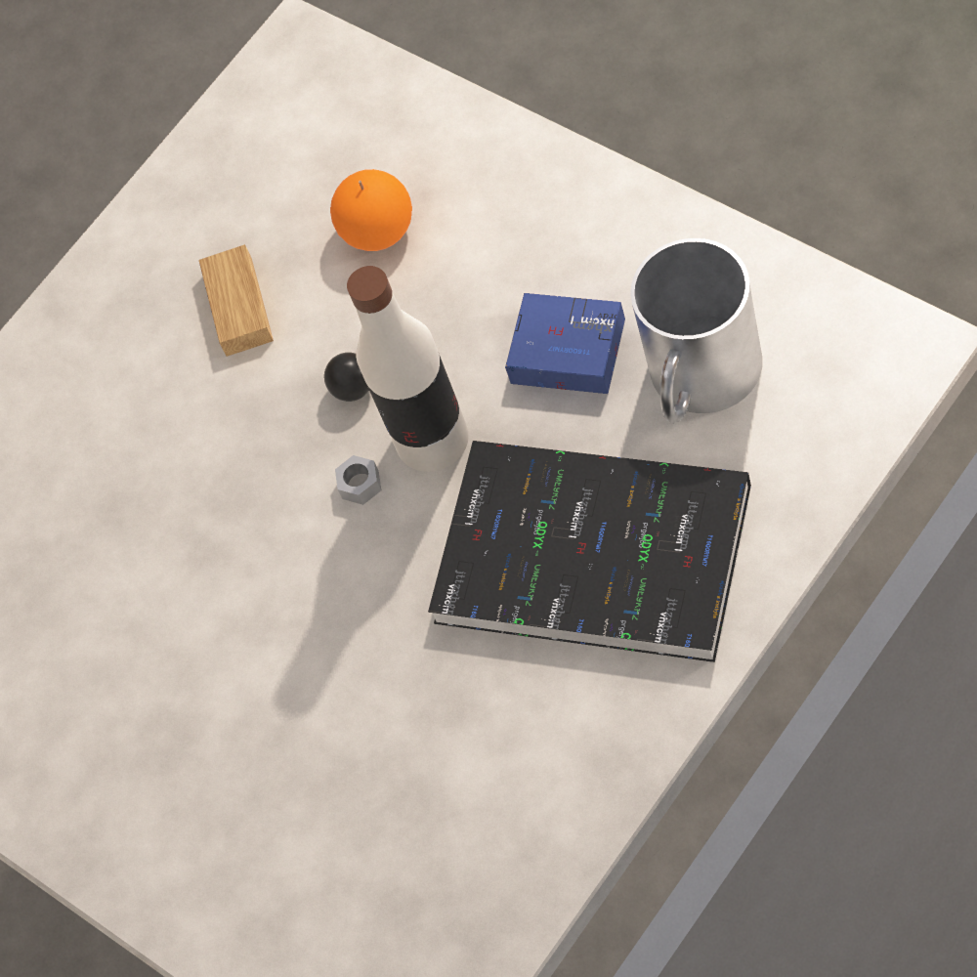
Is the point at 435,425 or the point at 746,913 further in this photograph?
the point at 435,425

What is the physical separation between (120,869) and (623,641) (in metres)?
0.414

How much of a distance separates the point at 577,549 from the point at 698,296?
0.233 meters

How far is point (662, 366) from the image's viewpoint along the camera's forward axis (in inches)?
76.17

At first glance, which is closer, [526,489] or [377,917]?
[377,917]

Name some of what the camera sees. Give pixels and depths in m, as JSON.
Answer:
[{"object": "book", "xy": [592, 550], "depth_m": 1.914}, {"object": "bottle", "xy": [405, 376], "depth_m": 1.877}]

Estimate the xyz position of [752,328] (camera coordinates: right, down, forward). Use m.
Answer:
(0.202, -0.122, 1.926)

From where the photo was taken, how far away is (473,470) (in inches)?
77.43

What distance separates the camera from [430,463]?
198.8cm

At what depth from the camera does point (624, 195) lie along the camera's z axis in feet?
6.857

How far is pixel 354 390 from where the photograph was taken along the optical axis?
79.39 inches

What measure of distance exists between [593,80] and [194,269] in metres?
1.186

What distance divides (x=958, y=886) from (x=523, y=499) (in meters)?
0.440

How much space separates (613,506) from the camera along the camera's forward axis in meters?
1.929

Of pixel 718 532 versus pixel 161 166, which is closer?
pixel 718 532

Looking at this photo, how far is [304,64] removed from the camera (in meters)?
2.219

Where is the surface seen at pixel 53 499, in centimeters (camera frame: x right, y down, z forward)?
(-35.5, 0.9, 205.3)

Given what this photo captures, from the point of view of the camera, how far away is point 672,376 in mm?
1892
